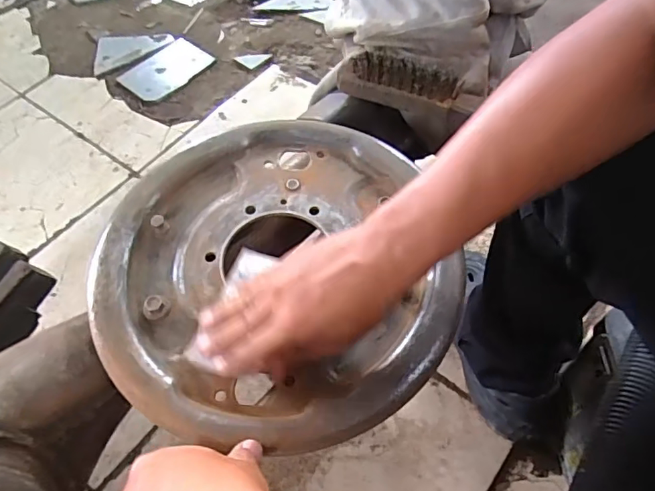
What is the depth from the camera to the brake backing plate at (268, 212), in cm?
41.7
